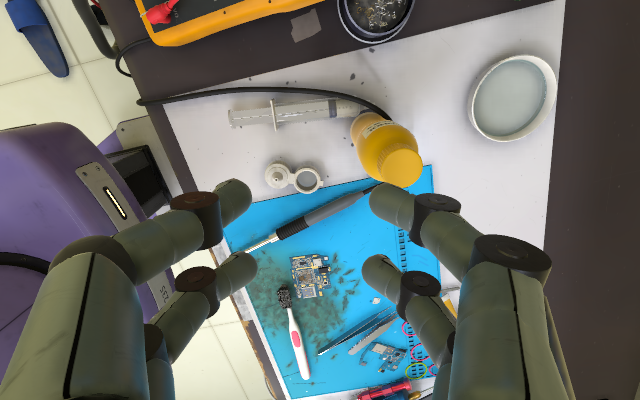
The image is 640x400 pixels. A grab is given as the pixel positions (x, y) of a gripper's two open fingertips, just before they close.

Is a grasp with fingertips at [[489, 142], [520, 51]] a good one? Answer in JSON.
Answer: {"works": true}

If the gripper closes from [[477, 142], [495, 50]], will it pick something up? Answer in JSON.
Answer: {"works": true}

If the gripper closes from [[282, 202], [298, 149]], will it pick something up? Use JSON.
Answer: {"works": true}

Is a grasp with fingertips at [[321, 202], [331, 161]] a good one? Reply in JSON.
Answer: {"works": false, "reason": "slips"}

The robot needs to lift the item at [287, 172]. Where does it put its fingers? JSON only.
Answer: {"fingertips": [[290, 196], [298, 154]]}

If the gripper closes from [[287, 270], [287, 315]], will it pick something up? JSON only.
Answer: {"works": true}

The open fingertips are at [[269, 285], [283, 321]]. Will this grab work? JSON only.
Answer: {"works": false, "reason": "slips"}

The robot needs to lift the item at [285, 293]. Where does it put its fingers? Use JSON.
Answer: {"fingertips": [[272, 295], [299, 292]]}

